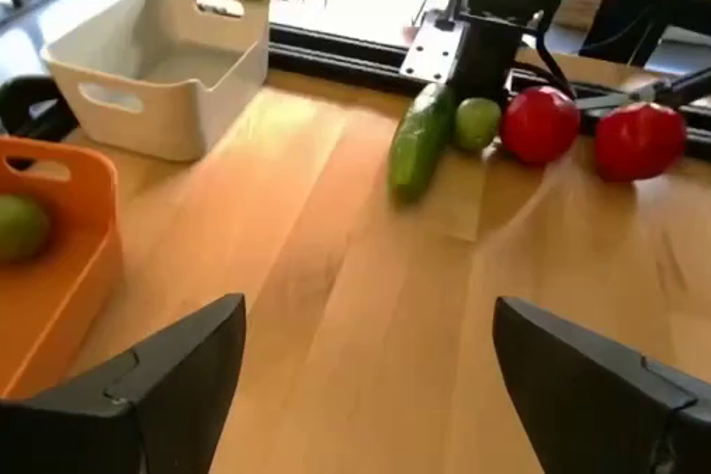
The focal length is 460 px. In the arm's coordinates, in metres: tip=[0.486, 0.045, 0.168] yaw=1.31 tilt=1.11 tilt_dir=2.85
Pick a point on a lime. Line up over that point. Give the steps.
Lime: at (3, 225)
Spot straight below the gripper: below the image
Offset right in the image ≈ -0.216 m
Offset up in the image ≈ 0.148 m
Image right, in the arm's axes = (cos(yaw), sin(yaw)) = (cos(1.31), sin(1.31)) = (0.258, 0.966)
Image up, in the arm's axes = (-sin(yaw), cos(yaw)) = (-0.966, 0.258)
Move = offset right × image right + offset up × image up = -0.216 × (0.258, 0.966) + 0.148 × (-0.966, 0.258) = (-0.199, -0.170) m
Target = tip + move = (0.486, 0.045) + (-0.199, -0.170) = (0.287, -0.125) m
Distance to move = √((-0.199)² + (-0.170)²) = 0.262 m
Lined up before moving (within 0.02 m)? 0.262 ≥ 0.02, so no
